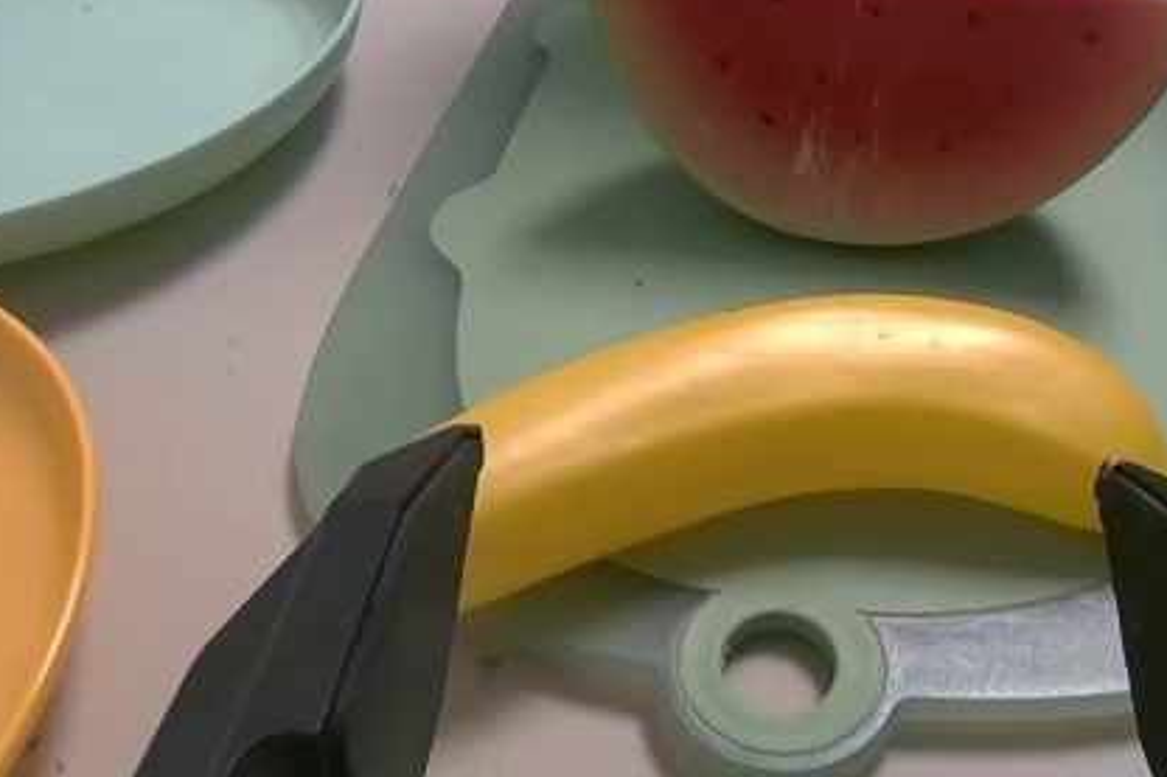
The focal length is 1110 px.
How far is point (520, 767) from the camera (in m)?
0.181
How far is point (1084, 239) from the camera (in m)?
0.269
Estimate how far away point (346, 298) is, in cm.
25.8
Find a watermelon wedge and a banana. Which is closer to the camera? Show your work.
Watermelon wedge: at (851, 96), depth ≈ 23.8 cm
Banana: at (708, 419), depth ≈ 18.8 cm
Compare the depths: 18.8 < 23.8
Closer to the camera: banana
